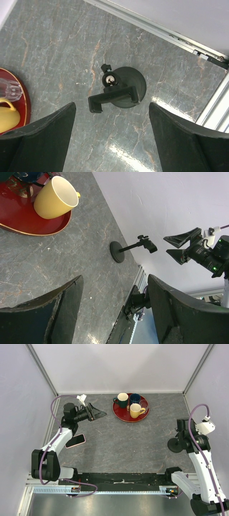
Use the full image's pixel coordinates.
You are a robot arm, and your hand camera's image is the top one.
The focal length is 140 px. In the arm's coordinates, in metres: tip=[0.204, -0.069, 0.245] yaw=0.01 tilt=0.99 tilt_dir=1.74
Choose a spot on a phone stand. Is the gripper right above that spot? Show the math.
Phone stand: pixel (120, 91)
Spot straight below the gripper: (133, 103)
Offset right in the picture ≈ 0.000 m
Offset up in the picture ≈ 0.018 m
Picture right, in the arm's axes = (cos(yaw), sin(yaw)) = (cos(0.01), sin(0.01)) = (1.000, 0.010)
Picture up, in the arm's axes = (-sin(yaw), cos(yaw)) = (-0.010, 1.000)
Move = offset right · picture right + offset up · picture up = 0.000 · (1.000, 0.010) + 0.018 · (-0.010, 1.000) = (0.000, 0.018) m
Target = tip + move = (0.204, -0.069) + (0.000, 0.018) = (0.204, -0.051) m
Distance to move = √(0.000² + 0.018²) = 0.018 m
Lined up (within 0.02 m)? 0.018 < 0.02, so yes
